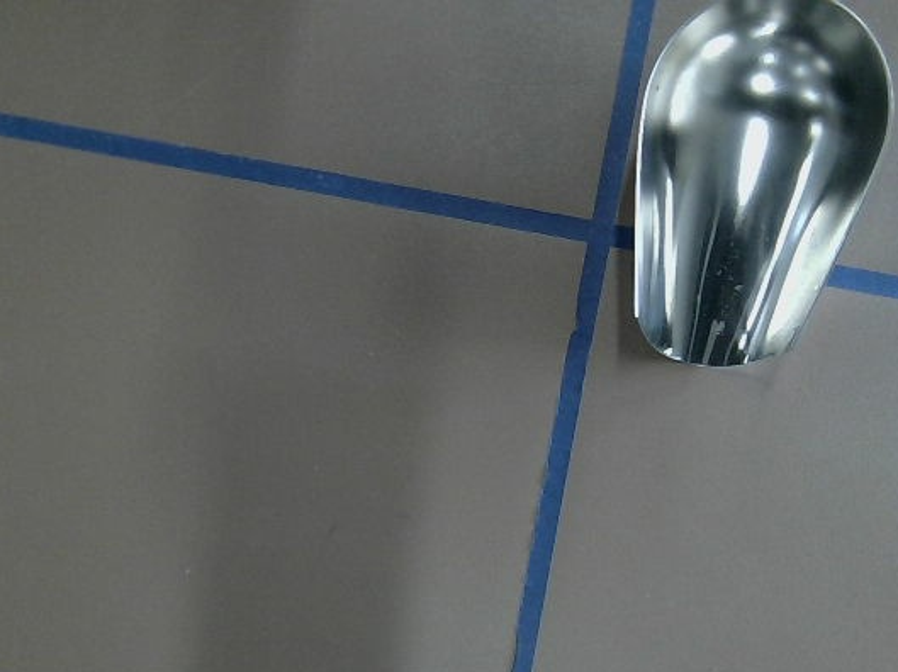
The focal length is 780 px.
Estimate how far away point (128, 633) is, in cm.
34.3
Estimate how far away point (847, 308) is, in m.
0.34
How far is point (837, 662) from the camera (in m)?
0.34
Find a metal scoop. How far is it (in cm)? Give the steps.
Position in the image: (768, 94)
Endpoints: (639, 175), (864, 188)
Size in pixels = √((864 − 639)² + (188 − 175)²) = 225 px
Real size ≈ 8.9 cm
Depth = focal length × real size ÷ size in pixels = 780 × 8.9 ÷ 225 = 30.9 cm
